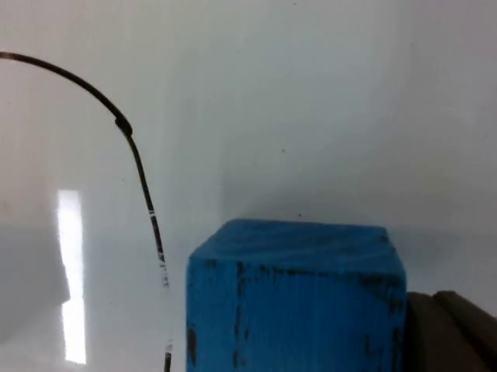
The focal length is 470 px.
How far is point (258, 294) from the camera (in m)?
0.105
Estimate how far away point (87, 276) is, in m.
0.170
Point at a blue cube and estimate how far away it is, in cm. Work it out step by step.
Position in the image: (295, 297)
Edge pixels: (186, 295), (406, 295)
Apparent size = 406 − 186 = 220 px
Actual size ≈ 4.8 cm
Distance from the camera = focal length × actual size ÷ apparent size = 470 × 4.8 ÷ 220 = 10.3 cm
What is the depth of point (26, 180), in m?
0.170
